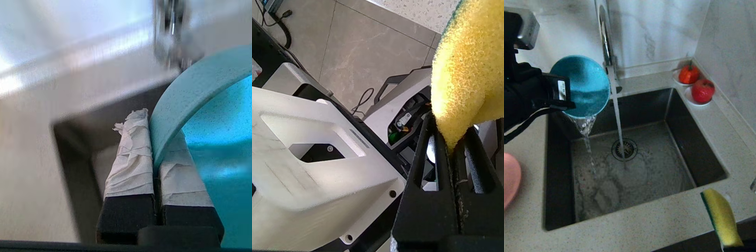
1. Looking at this photo, would you say pixel (303, 82) is nearer to the camera than pixel (322, 164)?
no
2. Depth reading at pixel (348, 21)? [centimetres]
154.0
3. At what distance from the camera does pixel (258, 33) appear? [centimetres]
47.8
